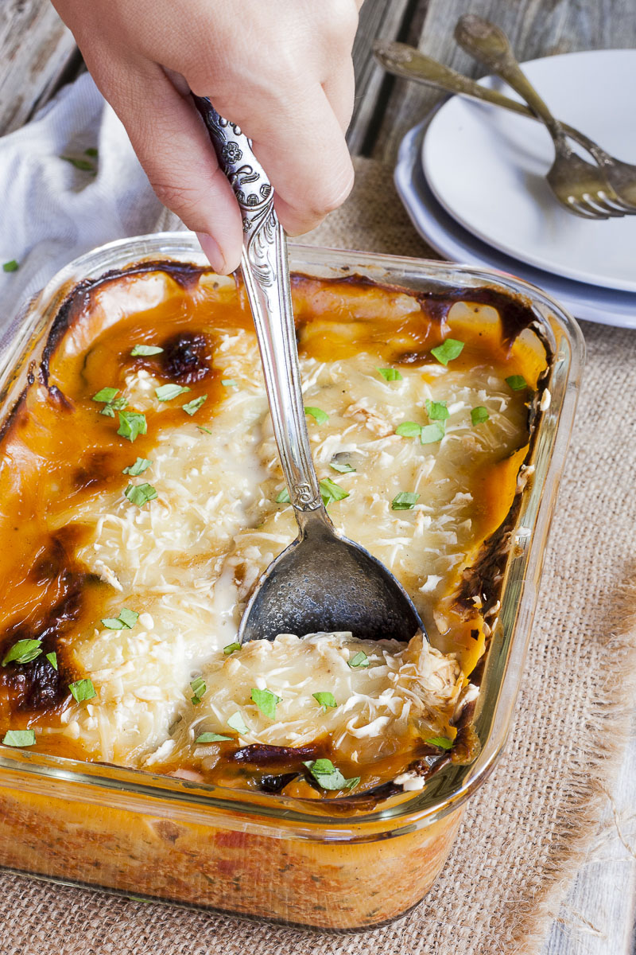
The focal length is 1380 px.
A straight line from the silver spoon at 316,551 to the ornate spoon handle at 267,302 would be 0.082 m long.
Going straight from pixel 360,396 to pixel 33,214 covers 0.222 m.
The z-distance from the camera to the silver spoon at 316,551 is 0.436 m.
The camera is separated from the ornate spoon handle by 0.403 m.
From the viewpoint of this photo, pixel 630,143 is 0.643 m away.
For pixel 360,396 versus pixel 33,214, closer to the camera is pixel 360,396.
